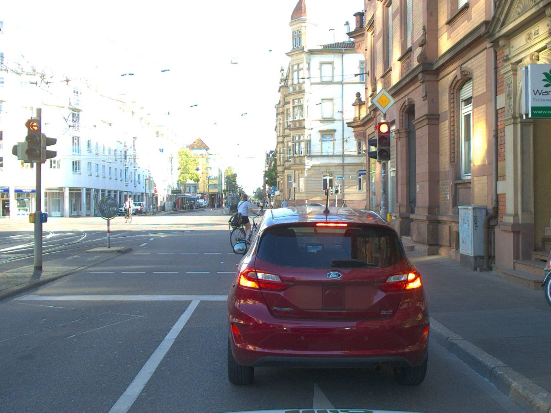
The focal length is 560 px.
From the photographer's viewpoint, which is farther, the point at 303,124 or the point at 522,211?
the point at 303,124

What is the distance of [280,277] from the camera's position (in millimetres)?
4421

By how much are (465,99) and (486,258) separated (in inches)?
161

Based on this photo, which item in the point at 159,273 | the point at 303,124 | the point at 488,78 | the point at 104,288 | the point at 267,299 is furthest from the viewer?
the point at 303,124

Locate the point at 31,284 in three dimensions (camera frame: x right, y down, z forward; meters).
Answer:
(-4.28, 1.30, 9.99)

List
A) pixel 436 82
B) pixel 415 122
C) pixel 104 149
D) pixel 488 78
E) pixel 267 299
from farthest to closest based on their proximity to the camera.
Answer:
pixel 104 149 → pixel 415 122 → pixel 436 82 → pixel 488 78 → pixel 267 299

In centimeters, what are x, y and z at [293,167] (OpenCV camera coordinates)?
(204, -426, 6363)

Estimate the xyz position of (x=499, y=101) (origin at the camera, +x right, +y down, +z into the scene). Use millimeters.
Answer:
(4404, -1966, 10720)

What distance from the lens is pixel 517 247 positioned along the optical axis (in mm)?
10004

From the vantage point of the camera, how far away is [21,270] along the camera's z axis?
1223 centimetres

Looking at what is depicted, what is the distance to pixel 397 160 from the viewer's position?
17.8 m

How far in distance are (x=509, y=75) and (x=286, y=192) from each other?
59.7m

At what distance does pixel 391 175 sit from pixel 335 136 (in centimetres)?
4329

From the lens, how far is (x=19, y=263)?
14007 mm

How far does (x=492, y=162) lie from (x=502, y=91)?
1418 millimetres

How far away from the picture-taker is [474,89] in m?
12.1

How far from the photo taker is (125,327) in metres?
6.88

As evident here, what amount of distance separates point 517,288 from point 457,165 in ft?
17.3

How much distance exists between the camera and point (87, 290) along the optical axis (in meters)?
9.88

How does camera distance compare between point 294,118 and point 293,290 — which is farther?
point 294,118

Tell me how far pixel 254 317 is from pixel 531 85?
5492 mm

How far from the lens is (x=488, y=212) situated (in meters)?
11.3
